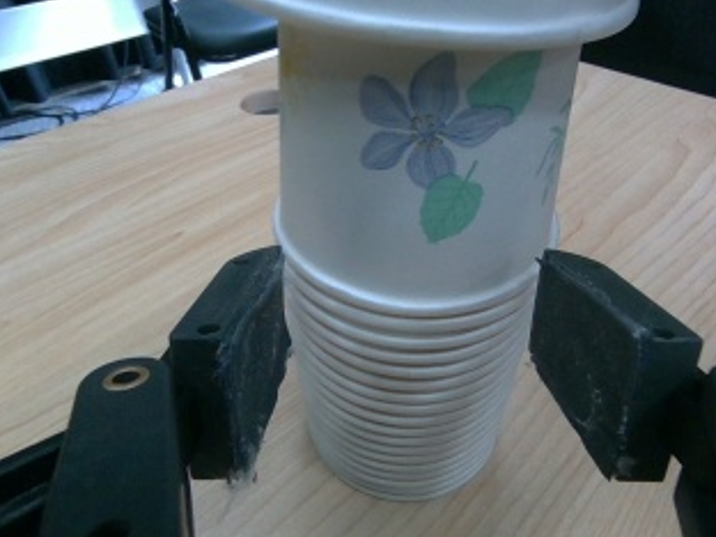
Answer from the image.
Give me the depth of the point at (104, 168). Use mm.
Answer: approximately 337 millimetres
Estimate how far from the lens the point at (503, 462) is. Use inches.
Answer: approximately 6.9 inches
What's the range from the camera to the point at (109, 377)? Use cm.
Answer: approximately 6.9 centimetres
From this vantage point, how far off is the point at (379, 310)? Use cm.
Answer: approximately 10.6 centimetres
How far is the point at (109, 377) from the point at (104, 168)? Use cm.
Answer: approximately 31.1 centimetres
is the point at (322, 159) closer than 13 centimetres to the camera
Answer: yes
